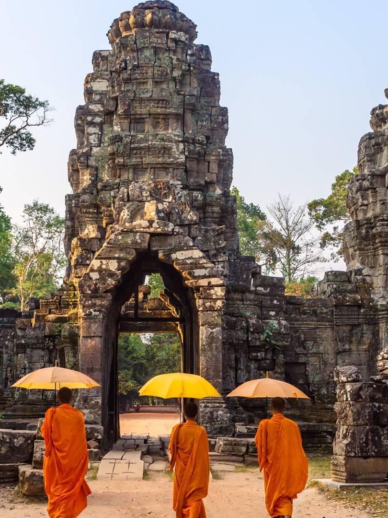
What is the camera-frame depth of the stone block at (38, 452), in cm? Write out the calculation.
Edge pixels: (40, 439), (37, 468)
Actual size across the line of sight ≈ 34.0 cm
Apparent size = √((40 − 37)² + (468 − 439)²) = 29 px
Focal length ≈ 800 px
Distance = focal length × actual size / apparent size = 800 × 34.0 / 29 = 937.9 cm
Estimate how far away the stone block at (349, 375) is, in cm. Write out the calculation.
Edge pixels: (333, 375), (360, 373)
Actual size across the line of sight ≈ 32.5 cm
Apparent size = √((360 − 333)² + (375 − 373)²) = 27 px
Distance = focal length × actual size / apparent size = 800 × 32.5 / 27 = 963.0 cm
